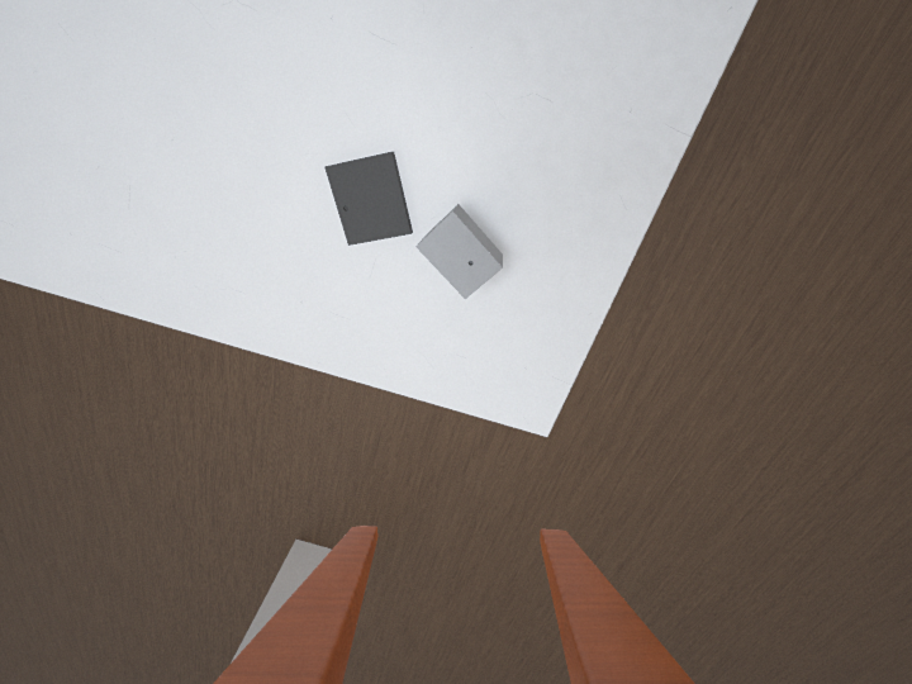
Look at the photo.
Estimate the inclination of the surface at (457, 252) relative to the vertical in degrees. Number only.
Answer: 90
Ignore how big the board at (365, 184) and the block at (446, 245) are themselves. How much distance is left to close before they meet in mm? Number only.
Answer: 13
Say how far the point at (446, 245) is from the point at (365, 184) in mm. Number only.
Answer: 110
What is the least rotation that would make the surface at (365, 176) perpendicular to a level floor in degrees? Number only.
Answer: 90
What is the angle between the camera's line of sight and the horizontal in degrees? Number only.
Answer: 64
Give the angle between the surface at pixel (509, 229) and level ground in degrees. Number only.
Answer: 0
